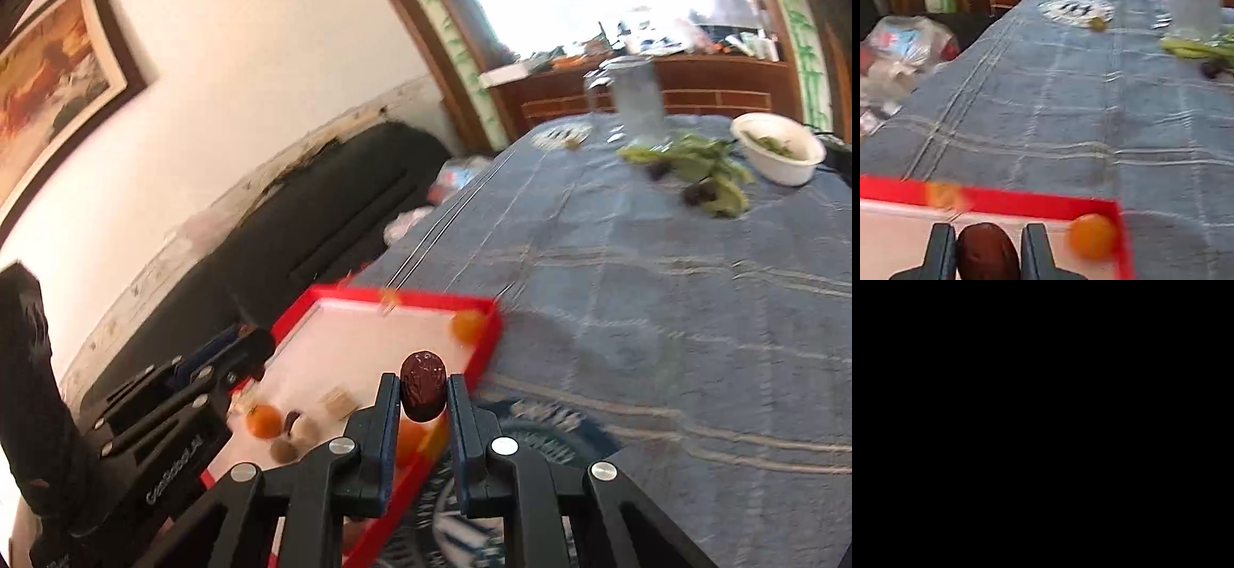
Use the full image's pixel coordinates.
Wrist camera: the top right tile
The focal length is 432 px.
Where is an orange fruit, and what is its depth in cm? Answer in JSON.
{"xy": [1092, 237], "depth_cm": 25.6}
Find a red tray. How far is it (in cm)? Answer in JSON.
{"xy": [878, 190], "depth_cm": 30.8}
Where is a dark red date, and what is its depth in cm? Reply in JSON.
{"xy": [988, 275], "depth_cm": 11.2}
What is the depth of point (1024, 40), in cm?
58.1
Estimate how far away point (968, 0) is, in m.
1.412
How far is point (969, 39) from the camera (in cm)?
116.3
